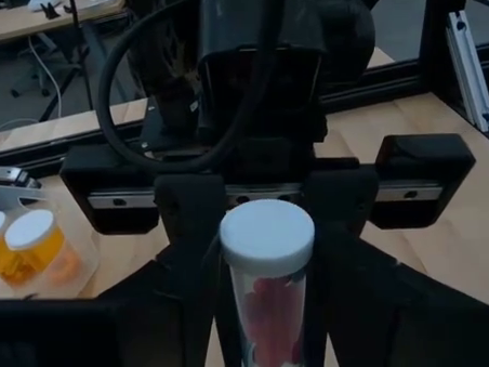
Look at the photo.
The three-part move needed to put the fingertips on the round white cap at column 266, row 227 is 0.3 cm to the left, 1.0 cm up and 1.4 cm back.
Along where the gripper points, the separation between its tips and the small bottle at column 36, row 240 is 17.8 cm.
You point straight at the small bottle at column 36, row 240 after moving 19.4 cm to the left and 10.7 cm down.
